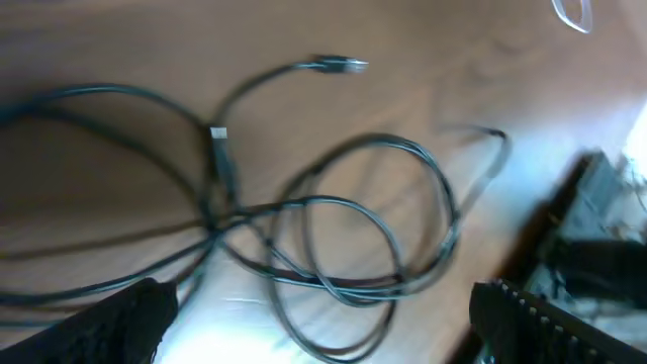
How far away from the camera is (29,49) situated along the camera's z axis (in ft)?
0.639

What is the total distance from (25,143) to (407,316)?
11.62 inches

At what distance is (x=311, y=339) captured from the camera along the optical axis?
241 mm

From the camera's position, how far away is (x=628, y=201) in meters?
0.471

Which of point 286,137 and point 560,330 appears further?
point 286,137

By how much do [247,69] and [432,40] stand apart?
0.702ft

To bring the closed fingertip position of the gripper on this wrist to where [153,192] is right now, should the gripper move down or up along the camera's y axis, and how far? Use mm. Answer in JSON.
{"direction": "up", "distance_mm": 27}

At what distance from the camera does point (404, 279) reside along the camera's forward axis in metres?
0.286

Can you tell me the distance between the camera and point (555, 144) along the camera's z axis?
430mm

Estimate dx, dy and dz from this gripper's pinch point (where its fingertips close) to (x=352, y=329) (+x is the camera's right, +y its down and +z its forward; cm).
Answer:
(2.2, 8.1, 16.1)

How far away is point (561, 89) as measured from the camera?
18.15 inches

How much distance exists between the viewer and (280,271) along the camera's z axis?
0.785 ft

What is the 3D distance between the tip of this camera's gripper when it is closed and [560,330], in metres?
0.057

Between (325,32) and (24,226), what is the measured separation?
0.840 feet

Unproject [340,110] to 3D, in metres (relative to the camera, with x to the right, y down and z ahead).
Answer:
(0.013, -0.062, 0.286)

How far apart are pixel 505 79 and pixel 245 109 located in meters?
0.332

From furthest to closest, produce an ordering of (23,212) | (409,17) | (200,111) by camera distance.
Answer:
(409,17) → (200,111) → (23,212)

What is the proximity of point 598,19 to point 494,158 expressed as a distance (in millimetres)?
413

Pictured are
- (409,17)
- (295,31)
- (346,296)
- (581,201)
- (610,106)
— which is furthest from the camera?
(610,106)

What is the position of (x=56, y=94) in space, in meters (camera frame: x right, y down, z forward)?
(-0.163, -0.053, 0.197)

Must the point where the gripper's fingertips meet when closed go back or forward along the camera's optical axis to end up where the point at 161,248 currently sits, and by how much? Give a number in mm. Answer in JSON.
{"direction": "forward", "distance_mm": 112}

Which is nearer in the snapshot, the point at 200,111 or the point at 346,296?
the point at 200,111

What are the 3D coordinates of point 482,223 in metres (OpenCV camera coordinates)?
(0.164, 0.044, 0.343)

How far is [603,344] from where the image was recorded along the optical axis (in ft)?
0.198

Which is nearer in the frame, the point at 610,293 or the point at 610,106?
the point at 610,293

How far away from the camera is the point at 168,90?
8.88 inches

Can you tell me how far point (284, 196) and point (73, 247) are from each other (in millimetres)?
133
